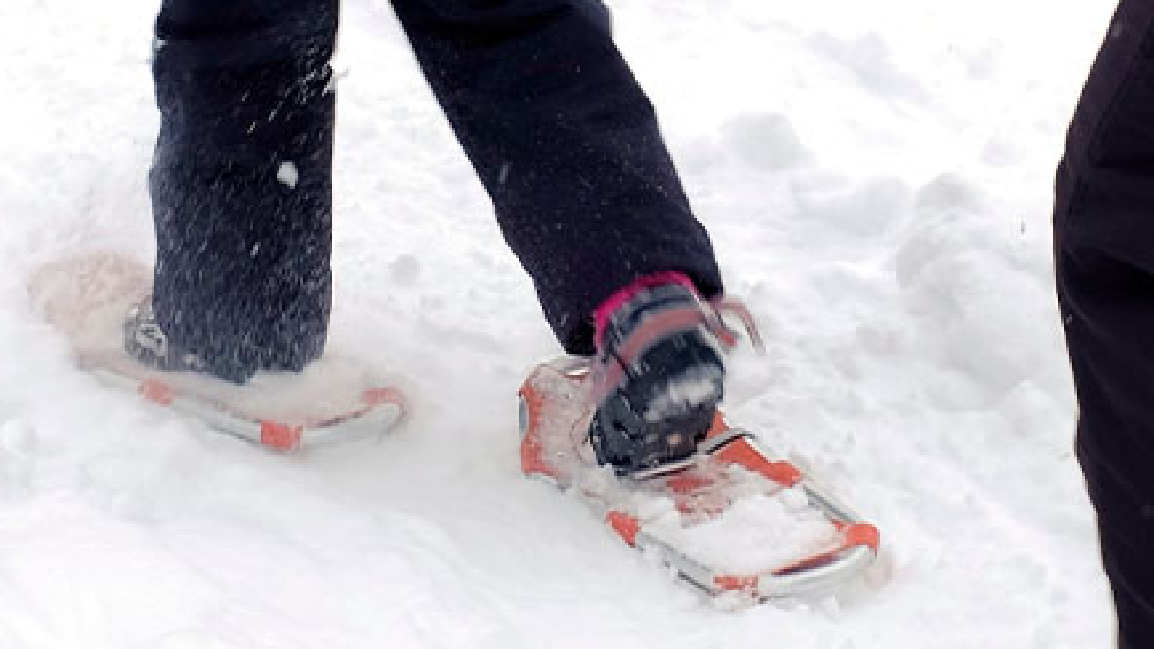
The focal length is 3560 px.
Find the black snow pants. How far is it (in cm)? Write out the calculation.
Pixel: (493, 105)
Endpoints: (152, 168), (663, 142)
Apparent size = √((663 - 152)² + (168 - 142)²) = 512 px
Physical size ≈ 50.2 cm
Distance from the camera = focal length × physical size / apparent size = 3560 × 50.2 / 512 = 349.0 cm
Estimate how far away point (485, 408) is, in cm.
372.4
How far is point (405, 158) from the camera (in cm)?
414.9
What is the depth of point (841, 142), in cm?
420.4
